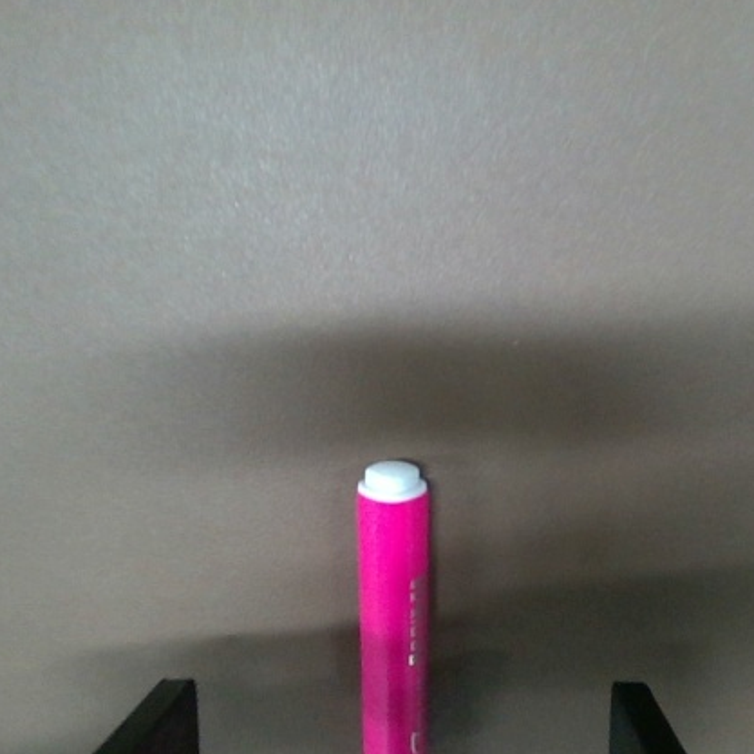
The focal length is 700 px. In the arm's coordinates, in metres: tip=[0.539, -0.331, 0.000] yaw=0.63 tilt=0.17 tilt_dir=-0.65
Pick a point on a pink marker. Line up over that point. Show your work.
Pink marker: pixel (391, 659)
Where the gripper would land: (406, 697)
Gap right in the image: about -0.003 m
Gap up in the image: about 0.013 m
Image right, in the arm's axes = (cos(yaw), sin(yaw)) = (cos(0.63), sin(0.63)) = (0.808, 0.589)
Image up, in the arm's axes = (-sin(yaw), cos(yaw)) = (-0.589, 0.808)
Move = gap right * image right + gap up * image up = -0.003 * (0.808, 0.589) + 0.013 * (-0.589, 0.808) = (-0.010, 0.009) m
New position = tip + move = (0.539, -0.331) + (-0.010, 0.009) = (0.529, -0.322) m
Length of the move = sqrt((-0.010)^2 + 0.009^2) = 0.013 m
Lined up already (within 0.02 m)? 0.013 < 0.02, so yes
